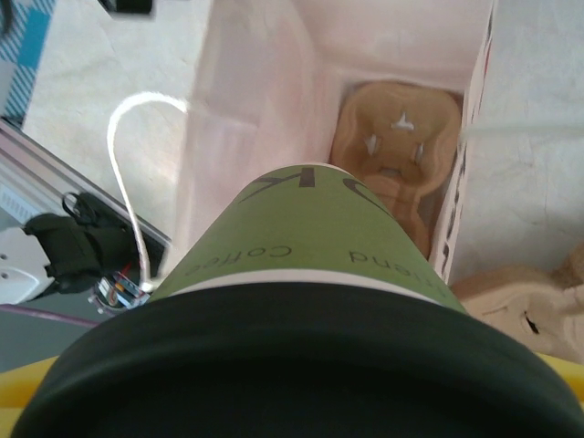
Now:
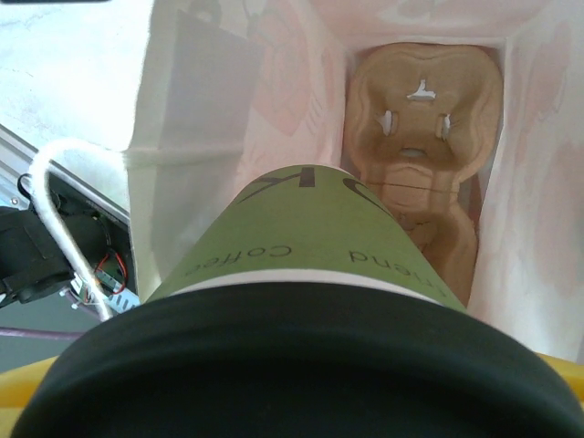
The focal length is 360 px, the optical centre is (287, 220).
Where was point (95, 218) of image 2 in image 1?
[123, 229]
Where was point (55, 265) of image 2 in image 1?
[90, 262]
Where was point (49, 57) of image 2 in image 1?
[96, 98]
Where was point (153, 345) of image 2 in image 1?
on the gripper
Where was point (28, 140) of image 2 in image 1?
[74, 167]
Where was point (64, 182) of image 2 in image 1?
[100, 200]
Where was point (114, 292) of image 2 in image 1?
[135, 297]
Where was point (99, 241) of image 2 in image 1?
[124, 250]
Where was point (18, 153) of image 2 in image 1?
[65, 178]
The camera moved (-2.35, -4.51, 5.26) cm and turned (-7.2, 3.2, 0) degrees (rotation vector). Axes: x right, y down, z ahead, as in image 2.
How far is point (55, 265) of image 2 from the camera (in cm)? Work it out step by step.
Match in image 1: (90, 262)
Lens distortion: small
Without the rotation = (90, 262) rotated by (7.2, -3.2, 0) degrees = (64, 217)
Disparity in y = 217 - 265 = -48 px
Pixels from centre = 217 - 220 = -3 px
Depth = (focal length * move down - pixels from centre * move ahead) / disparity = (360 * (-4.51) - (-3) * 5.26) / (-48) = (-1623.6 - (-15.78)) / (-48) = -1607.82 / (-48) = 33.5 cm
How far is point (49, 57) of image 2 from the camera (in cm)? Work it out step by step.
Match in image 1: (96, 98)
Lens distortion: small
Without the rotation = (96, 98) rotated by (7.2, -3.2, 0) degrees = (58, 40)
Disparity in y = 40 - 57 = -17 px
Pixels from centre = 40 - 220 = -180 px
Depth = (focal length * move down - pixels from centre * move ahead) / disparity = (360 * (-4.51) - (-180) * 5.26) / (-17) = (-1623.6 - (-946.8)) / (-17) = -676.8 / (-17) = 39.8 cm
